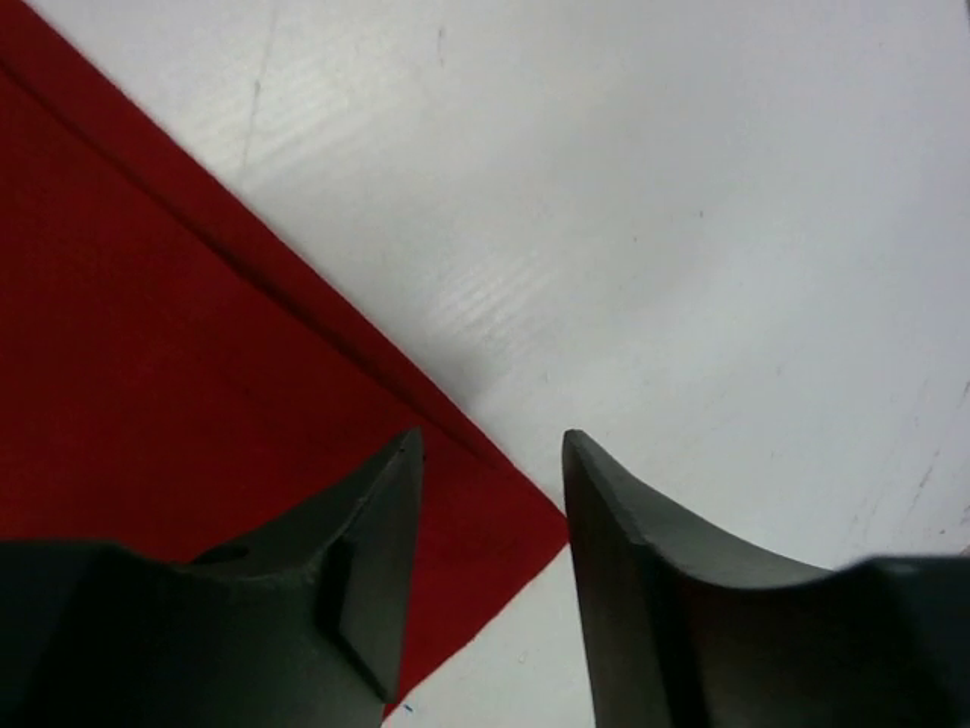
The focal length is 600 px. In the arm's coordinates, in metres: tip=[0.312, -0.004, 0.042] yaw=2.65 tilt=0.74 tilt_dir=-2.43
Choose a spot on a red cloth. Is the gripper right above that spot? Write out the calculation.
Red cloth: pixel (190, 382)
Going straight down, the gripper lands at: (457, 411)
Gap right in the image ≈ -0.072 m
Gap up in the image ≈ 0.015 m
Image right, in the arm's axes = (cos(yaw), sin(yaw)) = (cos(2.65), sin(2.65)) = (-0.882, 0.472)
Image up, in the arm's axes = (-sin(yaw), cos(yaw)) = (-0.472, -0.882)
Move = gap right * image right + gap up * image up = -0.072 * (-0.882, 0.472) + 0.015 * (-0.472, -0.882) = (0.056, -0.047) m
New position = tip + move = (0.312, -0.004) + (0.056, -0.047) = (0.368, -0.051) m
Distance to move = sqrt(0.056^2 + (-0.047)^2) = 0.073 m
Lined up (within 0.02 m)? 0.073 >= 0.02, so no
